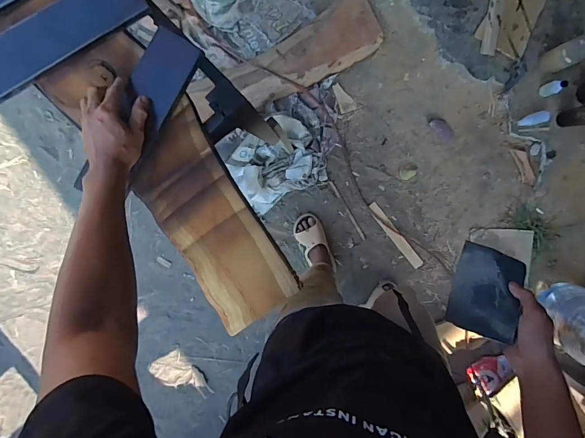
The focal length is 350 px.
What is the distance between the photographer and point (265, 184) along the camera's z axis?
4.539ft

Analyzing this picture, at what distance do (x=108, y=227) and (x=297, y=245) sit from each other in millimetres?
971

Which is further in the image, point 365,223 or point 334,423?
point 365,223

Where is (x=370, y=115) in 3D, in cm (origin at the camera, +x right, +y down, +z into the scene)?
(31.1, -40.5, 136.9)

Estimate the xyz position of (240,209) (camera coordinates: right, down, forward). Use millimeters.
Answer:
(-90, -17, 641)

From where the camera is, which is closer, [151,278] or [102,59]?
[102,59]

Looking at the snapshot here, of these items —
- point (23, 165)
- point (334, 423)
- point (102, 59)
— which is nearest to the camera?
point (334, 423)

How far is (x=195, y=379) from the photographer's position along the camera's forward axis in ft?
4.87

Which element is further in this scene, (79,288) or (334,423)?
(79,288)

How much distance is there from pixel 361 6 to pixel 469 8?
382 millimetres

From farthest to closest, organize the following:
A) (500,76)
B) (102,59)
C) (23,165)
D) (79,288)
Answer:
(23,165) → (500,76) → (102,59) → (79,288)

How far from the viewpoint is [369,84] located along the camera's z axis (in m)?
1.35

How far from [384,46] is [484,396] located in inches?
54.30

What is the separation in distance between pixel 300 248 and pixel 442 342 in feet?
2.29

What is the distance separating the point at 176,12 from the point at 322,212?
0.90 metres

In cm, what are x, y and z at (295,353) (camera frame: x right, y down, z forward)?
(0.5, 18.5, 48.6)

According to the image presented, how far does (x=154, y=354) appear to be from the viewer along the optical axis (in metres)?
1.46

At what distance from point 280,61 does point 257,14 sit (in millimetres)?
213

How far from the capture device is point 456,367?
1410mm

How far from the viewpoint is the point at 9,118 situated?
1.36 m

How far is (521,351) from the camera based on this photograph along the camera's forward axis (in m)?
0.49

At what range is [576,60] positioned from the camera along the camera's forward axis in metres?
1.08

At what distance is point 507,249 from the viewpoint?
4.466 ft
